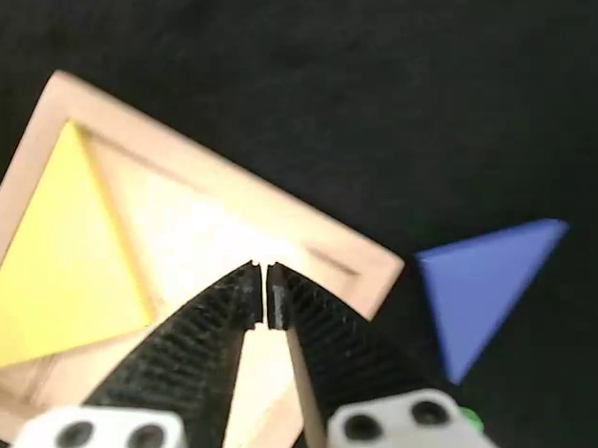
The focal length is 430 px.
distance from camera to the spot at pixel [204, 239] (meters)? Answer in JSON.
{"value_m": 0.146}
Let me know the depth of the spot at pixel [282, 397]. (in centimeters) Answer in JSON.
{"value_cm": 15.5}
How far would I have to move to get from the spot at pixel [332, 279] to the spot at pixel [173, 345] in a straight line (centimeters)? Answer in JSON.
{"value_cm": 6.9}
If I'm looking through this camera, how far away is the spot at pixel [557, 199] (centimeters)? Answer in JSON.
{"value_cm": 15.0}
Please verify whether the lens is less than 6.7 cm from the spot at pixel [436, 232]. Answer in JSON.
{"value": false}
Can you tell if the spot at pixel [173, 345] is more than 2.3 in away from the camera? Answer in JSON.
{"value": true}
